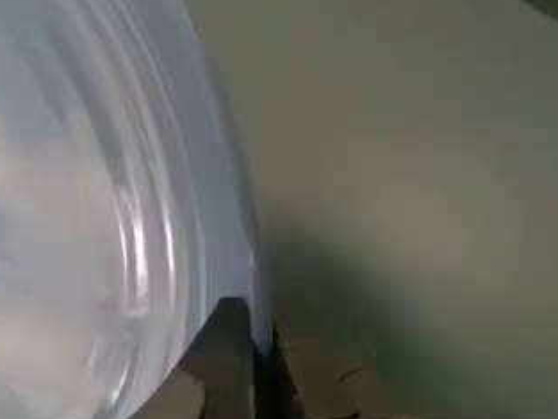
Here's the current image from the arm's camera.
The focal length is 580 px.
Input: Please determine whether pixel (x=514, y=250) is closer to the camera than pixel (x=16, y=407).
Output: No
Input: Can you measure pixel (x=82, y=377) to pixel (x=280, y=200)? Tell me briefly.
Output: roughly 13.4 centimetres
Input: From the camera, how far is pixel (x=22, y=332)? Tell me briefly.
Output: 15.4 centimetres.
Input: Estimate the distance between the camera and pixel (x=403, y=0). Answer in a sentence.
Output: It's roughly 27.2 centimetres from the lens.
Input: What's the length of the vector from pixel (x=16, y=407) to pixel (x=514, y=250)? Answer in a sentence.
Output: That's roughly 18.0 centimetres.
